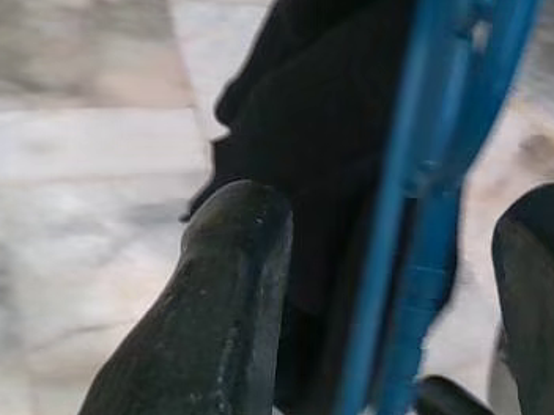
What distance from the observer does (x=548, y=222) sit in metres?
0.087

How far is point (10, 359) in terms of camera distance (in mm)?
795

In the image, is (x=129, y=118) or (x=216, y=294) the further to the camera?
(x=129, y=118)

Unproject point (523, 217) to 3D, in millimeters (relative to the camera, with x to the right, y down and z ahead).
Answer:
(39, 2, 94)

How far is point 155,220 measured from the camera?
89.2 cm

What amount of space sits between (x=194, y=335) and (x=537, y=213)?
57mm

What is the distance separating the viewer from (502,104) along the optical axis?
11.0 centimetres

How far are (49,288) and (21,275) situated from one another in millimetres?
41

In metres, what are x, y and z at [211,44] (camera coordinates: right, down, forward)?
(-0.102, -0.260, 1.012)

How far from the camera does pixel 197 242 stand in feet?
0.269

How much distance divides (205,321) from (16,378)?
2.642 ft

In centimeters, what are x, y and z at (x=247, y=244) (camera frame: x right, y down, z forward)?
(-0.3, 0.5, 8.0)

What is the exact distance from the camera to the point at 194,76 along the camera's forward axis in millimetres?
984

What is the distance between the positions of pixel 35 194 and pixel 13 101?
156 millimetres

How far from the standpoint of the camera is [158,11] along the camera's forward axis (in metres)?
1.033

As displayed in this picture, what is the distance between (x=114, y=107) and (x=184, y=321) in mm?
938

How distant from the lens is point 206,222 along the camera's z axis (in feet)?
0.290

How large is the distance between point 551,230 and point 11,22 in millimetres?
1071

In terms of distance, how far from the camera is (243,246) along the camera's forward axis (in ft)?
0.258
